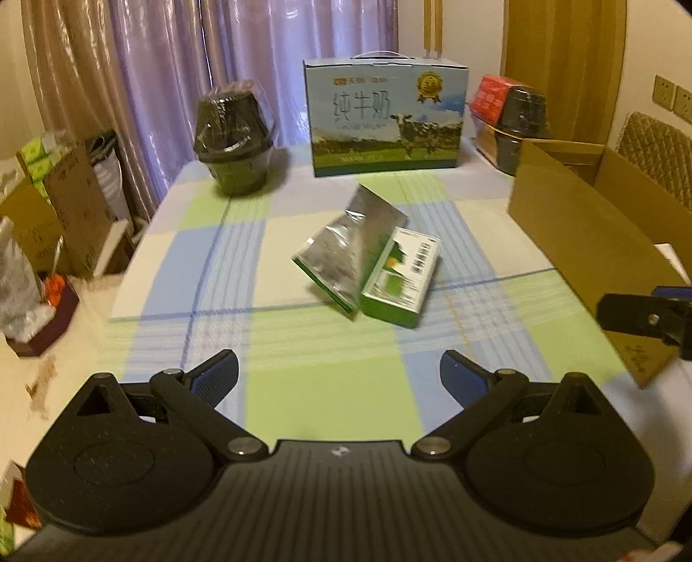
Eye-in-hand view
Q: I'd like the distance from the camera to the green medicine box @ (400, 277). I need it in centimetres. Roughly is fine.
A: ~33 centimetres
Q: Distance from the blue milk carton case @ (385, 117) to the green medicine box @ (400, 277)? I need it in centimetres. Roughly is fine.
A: ~30 centimetres
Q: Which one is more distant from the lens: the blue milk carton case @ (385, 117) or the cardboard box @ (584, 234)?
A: the blue milk carton case
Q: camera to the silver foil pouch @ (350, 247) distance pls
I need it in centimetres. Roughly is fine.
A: ~34 centimetres
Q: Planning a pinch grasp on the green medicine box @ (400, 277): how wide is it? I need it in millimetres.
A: ~61 millimetres
